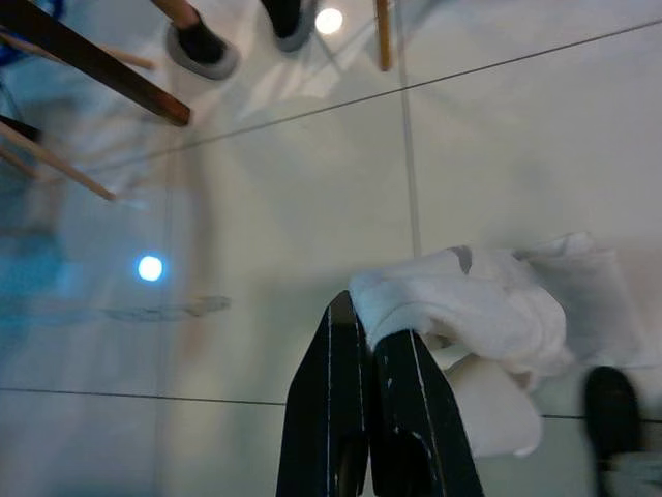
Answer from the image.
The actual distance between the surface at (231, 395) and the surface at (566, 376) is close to 617 mm.
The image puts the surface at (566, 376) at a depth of 633 mm.
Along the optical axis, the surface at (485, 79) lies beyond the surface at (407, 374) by 726 mm.
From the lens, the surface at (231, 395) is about 860 mm away.
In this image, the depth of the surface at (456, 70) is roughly 817 mm.
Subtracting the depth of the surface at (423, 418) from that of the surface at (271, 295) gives 795 mm.
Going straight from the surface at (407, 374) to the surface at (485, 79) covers 844 mm.
